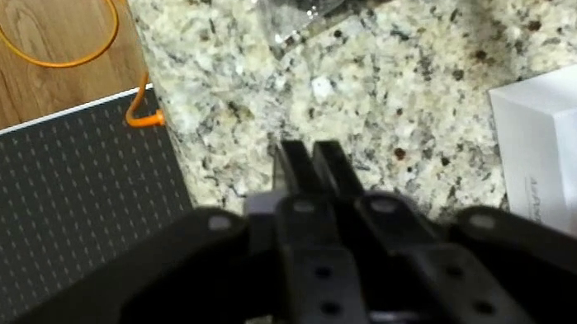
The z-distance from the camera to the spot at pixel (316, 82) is 0.259 metres.
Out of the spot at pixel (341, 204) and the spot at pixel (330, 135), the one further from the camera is the spot at pixel (330, 135).
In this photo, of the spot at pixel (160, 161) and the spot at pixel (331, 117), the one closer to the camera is the spot at pixel (331, 117).
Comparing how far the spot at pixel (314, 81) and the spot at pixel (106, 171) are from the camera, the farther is the spot at pixel (106, 171).
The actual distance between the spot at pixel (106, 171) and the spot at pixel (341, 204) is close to 1.046 metres.
